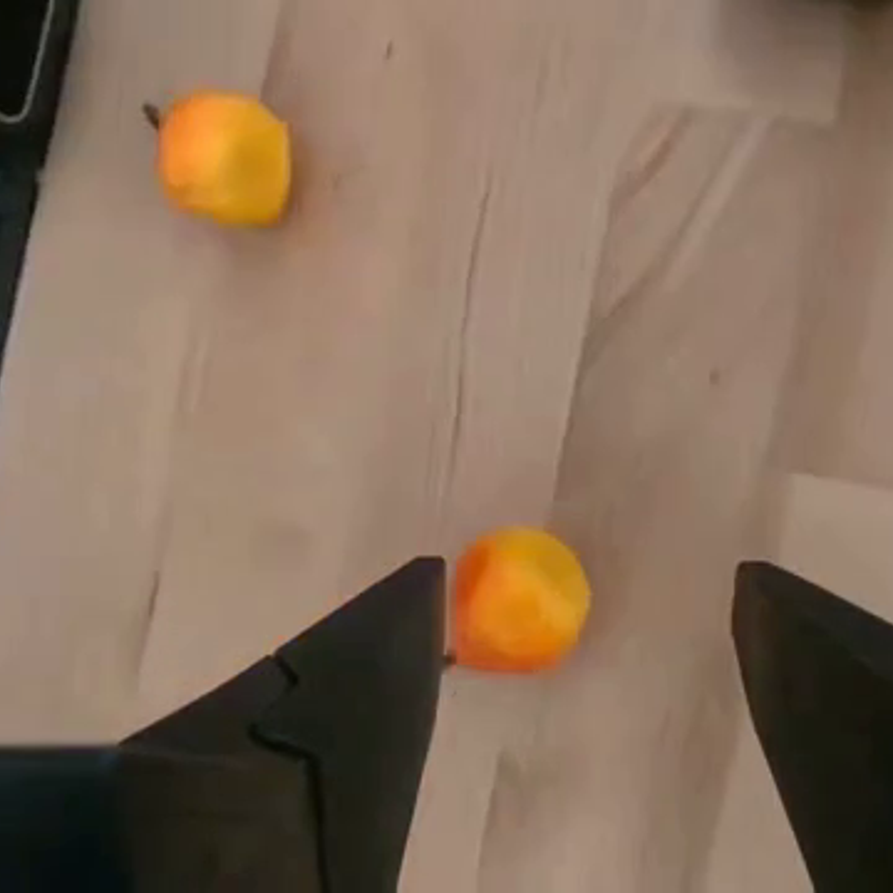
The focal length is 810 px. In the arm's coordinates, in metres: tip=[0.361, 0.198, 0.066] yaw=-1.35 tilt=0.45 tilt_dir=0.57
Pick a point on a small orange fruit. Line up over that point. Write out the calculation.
Small orange fruit: at (517, 599)
Where the gripper would land: (629, 553)
Offset right in the picture ≈ -0.021 m
Offset up in the picture ≈ -0.007 m
Picture right, in the arm's axes = (cos(yaw), sin(yaw)) = (cos(-1.35), sin(-1.35)) = (0.219, -0.976)
Picture up, in the arm's axes = (-sin(yaw), cos(yaw)) = (0.976, 0.219)
Move = offset right * picture right + offset up * picture up = -0.021 * (0.219, -0.976) + (-0.007) * (0.976, 0.219) = (-0.011, 0.019) m
New position = tip + move = (0.361, 0.198) + (-0.011, 0.019) = (0.350, 0.217) m
Length of the move = sqrt((-0.011)^2 + 0.019^2) = 0.022 m
Already lined up (within 0.02 m)? 0.022 >= 0.02, so no
